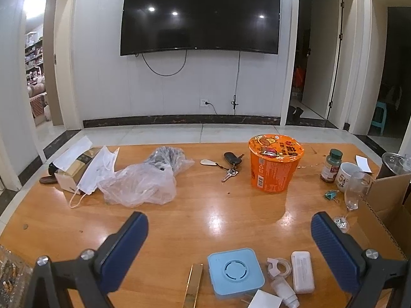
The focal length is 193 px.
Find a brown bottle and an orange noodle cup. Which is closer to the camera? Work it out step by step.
Brown bottle: at (333, 166), depth ≈ 48.5 cm
Orange noodle cup: at (275, 167), depth ≈ 42.3 cm
Comparison: 42.3 < 48.5
Closer to the camera: orange noodle cup
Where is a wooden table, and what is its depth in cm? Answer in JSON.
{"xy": [199, 214], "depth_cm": 40.0}
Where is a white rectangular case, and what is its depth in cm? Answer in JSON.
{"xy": [302, 272], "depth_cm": 26.9}
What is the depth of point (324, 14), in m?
2.014
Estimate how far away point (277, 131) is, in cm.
200.6
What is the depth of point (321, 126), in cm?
228.5
